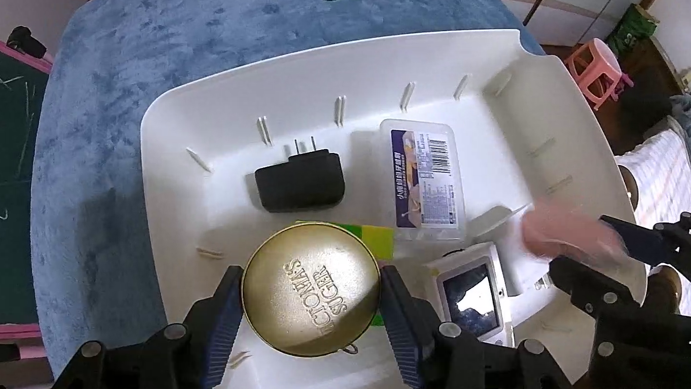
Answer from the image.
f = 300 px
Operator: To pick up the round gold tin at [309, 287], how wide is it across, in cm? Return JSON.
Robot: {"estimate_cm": 5}
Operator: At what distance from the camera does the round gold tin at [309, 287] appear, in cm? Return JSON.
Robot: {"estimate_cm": 10}
